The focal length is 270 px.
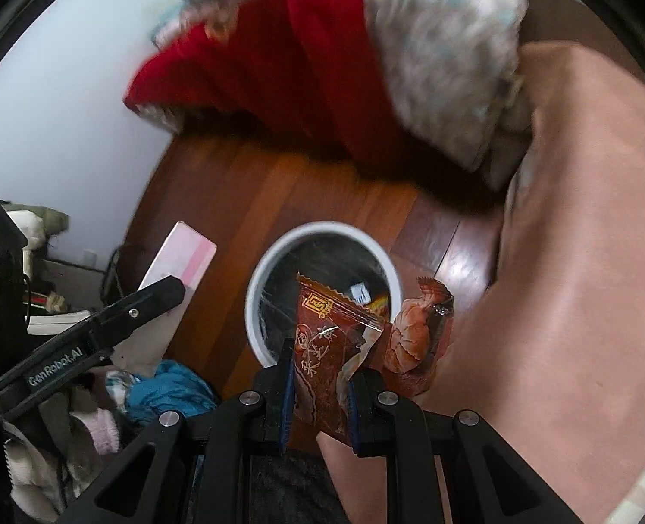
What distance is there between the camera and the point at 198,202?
1010 millimetres

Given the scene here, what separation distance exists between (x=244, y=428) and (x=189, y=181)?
1.272 meters

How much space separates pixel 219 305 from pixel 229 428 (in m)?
0.821

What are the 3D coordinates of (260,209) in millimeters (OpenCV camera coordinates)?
(-199, -169, 829)

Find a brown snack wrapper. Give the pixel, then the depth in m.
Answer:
(333, 331), 0.098 m

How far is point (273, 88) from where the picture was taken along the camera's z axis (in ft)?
1.681

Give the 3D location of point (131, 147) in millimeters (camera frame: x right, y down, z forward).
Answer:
(-1019, -640, 1067)

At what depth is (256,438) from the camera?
0.062 metres

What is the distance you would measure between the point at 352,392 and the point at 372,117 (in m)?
0.501

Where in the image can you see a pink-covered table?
(578, 288)

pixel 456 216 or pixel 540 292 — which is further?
pixel 456 216

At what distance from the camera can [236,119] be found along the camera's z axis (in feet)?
3.451

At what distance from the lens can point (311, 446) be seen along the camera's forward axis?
0.566m

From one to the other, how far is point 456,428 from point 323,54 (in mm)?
484

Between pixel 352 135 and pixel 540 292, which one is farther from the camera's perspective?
pixel 352 135

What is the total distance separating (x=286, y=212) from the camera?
77.5 cm

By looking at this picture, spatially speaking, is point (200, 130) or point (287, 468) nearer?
point (287, 468)

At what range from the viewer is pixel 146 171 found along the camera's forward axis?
3.970 ft

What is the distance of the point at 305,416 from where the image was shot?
9.9 cm
